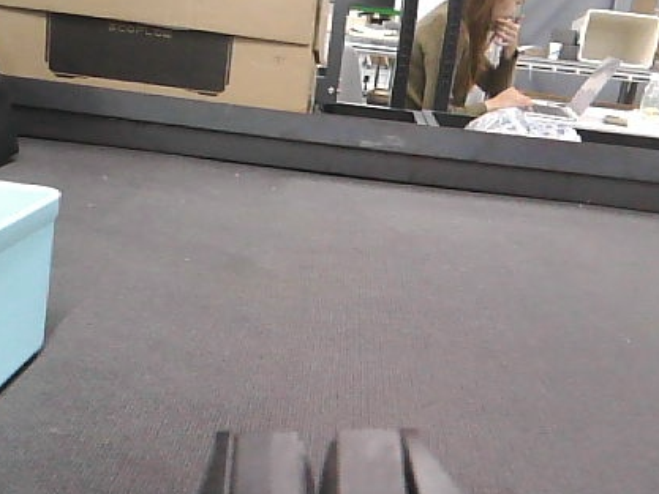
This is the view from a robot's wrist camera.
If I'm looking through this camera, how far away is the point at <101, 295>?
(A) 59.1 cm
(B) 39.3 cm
(A) 59.1 cm
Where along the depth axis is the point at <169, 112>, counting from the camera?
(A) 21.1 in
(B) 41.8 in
(B) 41.8 in
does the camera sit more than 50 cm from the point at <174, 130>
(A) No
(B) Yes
(B) Yes
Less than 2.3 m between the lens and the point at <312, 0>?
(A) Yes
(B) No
(A) Yes
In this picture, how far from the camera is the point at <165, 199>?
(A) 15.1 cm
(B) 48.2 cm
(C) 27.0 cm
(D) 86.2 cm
(D) 86.2 cm
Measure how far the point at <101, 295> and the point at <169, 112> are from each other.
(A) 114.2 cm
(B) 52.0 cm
(B) 52.0 cm
